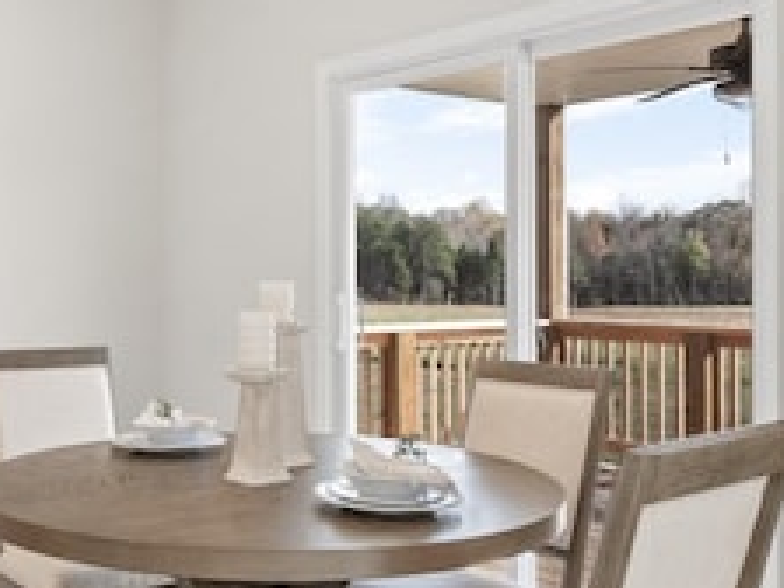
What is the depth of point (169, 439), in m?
2.395
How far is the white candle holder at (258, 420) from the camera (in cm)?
206.6
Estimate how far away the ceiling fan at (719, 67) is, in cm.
291.8
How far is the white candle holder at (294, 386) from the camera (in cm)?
219.1
